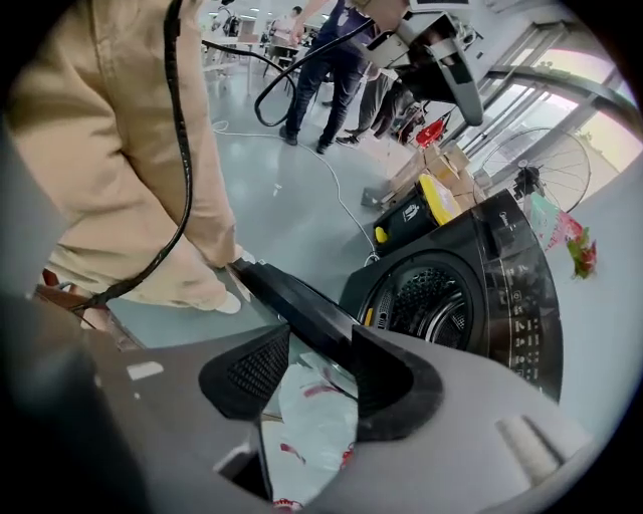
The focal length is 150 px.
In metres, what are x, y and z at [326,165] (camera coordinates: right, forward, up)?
(0.049, 1.242, 0.785)

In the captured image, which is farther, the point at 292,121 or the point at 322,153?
the point at 322,153

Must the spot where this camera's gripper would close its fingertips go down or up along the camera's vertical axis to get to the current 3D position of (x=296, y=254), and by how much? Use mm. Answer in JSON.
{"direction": "up", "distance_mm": 46}

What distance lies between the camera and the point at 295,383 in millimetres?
511

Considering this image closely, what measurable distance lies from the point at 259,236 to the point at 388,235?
0.85m

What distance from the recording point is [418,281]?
0.46m

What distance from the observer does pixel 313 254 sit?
90.6 centimetres

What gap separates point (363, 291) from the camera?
668mm

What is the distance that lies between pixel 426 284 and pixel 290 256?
66.9 cm

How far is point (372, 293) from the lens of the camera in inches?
23.91

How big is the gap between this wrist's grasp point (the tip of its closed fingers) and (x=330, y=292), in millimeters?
768

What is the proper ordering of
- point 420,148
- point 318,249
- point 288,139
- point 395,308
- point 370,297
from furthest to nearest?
point 420,148
point 288,139
point 318,249
point 370,297
point 395,308

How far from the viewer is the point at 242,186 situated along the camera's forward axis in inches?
35.52

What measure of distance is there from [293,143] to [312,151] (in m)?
0.19

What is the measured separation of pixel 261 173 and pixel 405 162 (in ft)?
6.93

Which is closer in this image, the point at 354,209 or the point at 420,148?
the point at 354,209

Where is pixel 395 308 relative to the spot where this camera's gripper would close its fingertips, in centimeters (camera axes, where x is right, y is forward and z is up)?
(29.8, 43.1, -16.3)

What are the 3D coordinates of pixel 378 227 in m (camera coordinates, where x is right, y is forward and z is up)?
(0.439, 1.107, 0.198)

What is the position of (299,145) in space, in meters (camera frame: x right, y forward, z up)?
(-0.190, 1.226, 1.001)

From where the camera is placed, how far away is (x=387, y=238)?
3.410 ft

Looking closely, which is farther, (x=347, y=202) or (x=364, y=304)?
(x=347, y=202)

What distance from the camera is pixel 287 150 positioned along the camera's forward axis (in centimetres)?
115.4

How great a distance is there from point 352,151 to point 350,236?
44.18 inches

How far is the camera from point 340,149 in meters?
1.42

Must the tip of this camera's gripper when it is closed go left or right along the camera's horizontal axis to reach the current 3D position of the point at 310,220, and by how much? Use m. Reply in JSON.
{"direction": "left", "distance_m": 0.056}

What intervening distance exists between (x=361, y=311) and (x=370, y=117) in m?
1.70

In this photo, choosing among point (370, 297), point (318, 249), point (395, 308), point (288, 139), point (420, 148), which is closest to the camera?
point (395, 308)
